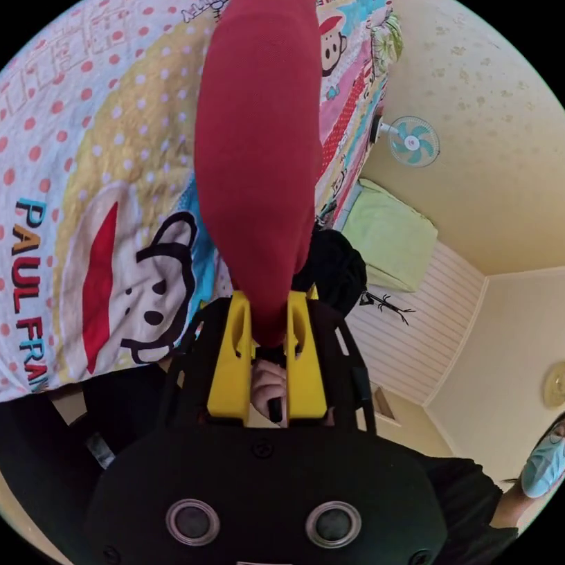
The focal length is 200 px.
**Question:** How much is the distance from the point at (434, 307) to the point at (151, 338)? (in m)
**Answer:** 2.96 metres

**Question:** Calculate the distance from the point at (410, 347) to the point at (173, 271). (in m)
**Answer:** 2.91 metres

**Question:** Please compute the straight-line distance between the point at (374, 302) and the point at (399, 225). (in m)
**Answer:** 0.99 metres

